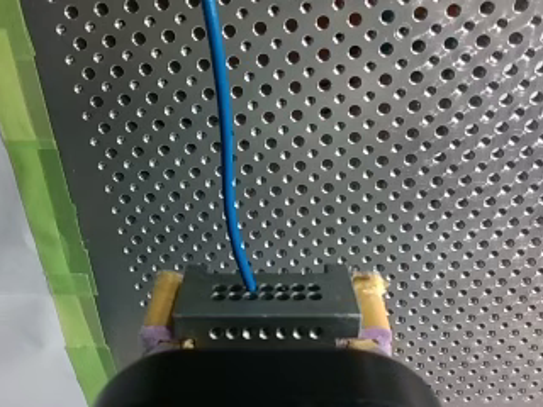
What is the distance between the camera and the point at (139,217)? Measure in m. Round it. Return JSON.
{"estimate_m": 0.41}
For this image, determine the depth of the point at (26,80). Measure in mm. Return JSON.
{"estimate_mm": 356}
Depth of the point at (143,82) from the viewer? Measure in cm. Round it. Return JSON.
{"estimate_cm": 35}
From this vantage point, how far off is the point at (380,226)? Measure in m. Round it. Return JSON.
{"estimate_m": 0.41}
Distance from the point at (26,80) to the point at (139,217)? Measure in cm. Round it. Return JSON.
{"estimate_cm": 13}
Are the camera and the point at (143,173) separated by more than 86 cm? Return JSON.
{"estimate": false}
